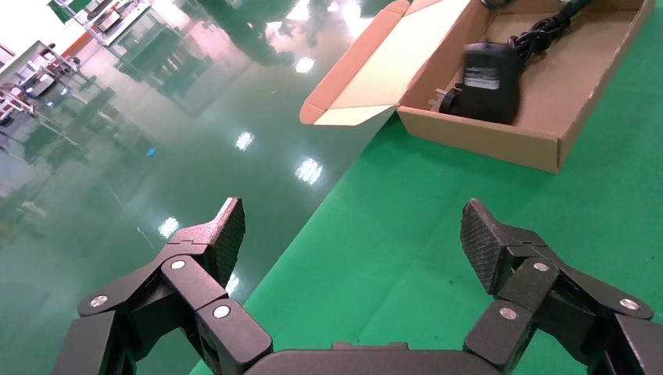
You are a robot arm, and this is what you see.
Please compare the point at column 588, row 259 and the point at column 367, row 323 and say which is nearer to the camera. Should be the point at column 588, row 259.
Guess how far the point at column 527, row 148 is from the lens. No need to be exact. Close to 33 centimeters.
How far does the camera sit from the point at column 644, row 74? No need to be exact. Approximately 35 centimeters.
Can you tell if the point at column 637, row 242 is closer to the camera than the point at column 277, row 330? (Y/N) Y
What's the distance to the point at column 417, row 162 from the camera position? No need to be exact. I'd say 43 centimeters.
